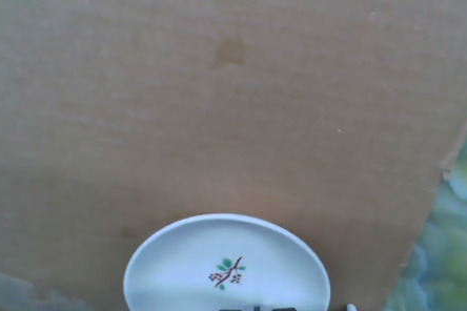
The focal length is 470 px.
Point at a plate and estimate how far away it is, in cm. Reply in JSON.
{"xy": [222, 262], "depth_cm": 22.5}
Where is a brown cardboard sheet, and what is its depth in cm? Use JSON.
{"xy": [130, 115], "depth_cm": 20.2}
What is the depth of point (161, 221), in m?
0.23
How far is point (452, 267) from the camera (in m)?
0.26
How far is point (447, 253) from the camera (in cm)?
25.2
